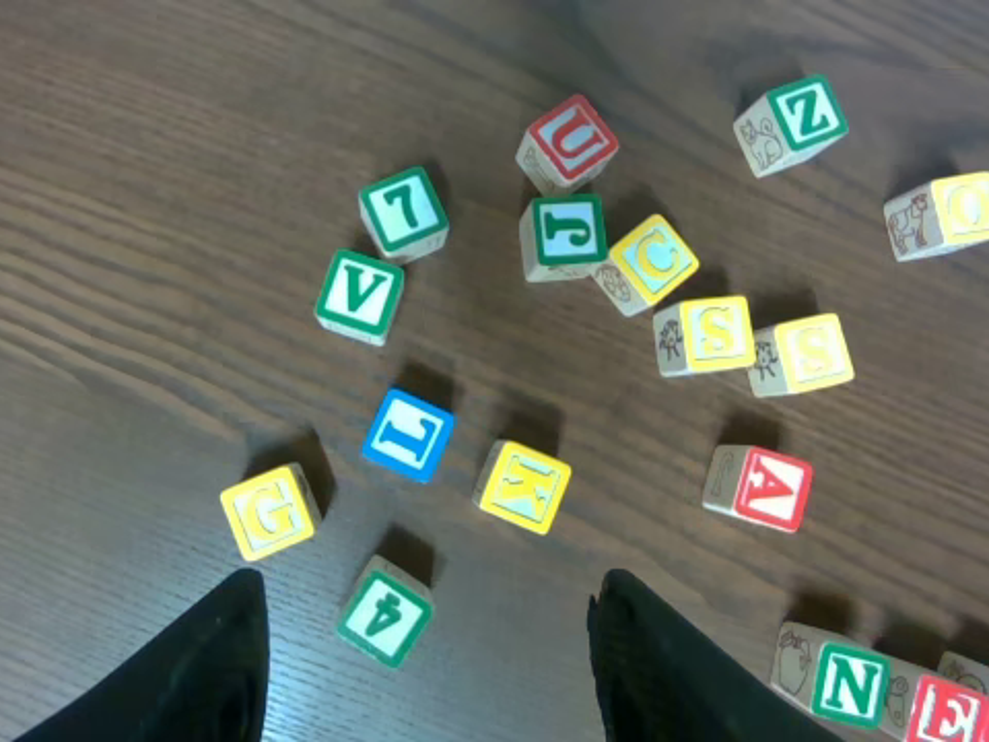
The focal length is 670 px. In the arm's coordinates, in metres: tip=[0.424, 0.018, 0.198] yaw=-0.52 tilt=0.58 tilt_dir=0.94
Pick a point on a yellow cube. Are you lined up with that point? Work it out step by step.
Yellow cube: pixel (270, 508)
Where the gripper would land: (389, 502)
Error right in the picture ~ -0.048 m
Error up in the picture ~ 0.000 m
Picture right, in the arm's axes = (cos(yaw), sin(yaw)) = (cos(-0.52), sin(-0.52)) = (0.868, -0.497)
Picture up, in the arm's axes = (-sin(yaw), cos(yaw)) = (0.497, 0.868)
Move = error right * picture right + error up * picture up = -0.048 * (0.868, -0.497) + 0.000 * (0.497, 0.868) = (-0.042, 0.024) m
Target = tip + move = (0.424, 0.018) + (-0.042, 0.024) = (0.382, 0.042) m
Distance to move = sqrt((-0.042)**2 + 0.024**2) = 0.048 m
Lined up (within 0.02 m)? 0.048 >= 0.02, so no
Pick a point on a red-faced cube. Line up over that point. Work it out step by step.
Red-faced cube: pixel (948, 712)
Where the gripper would land: (389, 502)
Error right in the picture ~ 0.229 m
Error up in the picture ~ -0.082 m
Picture right, in the arm's axes = (cos(yaw), sin(yaw)) = (cos(-0.52), sin(-0.52)) = (0.868, -0.497)
Picture up, in the arm's axes = (-sin(yaw), cos(yaw)) = (0.497, 0.868)
Move = error right * picture right + error up * picture up = 0.229 * (0.868, -0.497) + (-0.082) * (0.497, 0.868) = (0.158, -0.185) m
Target = tip + move = (0.424, 0.018) + (0.158, -0.185) = (0.582, -0.167) m
Distance to move = sqrt(0.158**2 + (-0.185)**2) = 0.243 m
Lined up to begin with (within 0.02 m)? 0.243 >= 0.02, so no
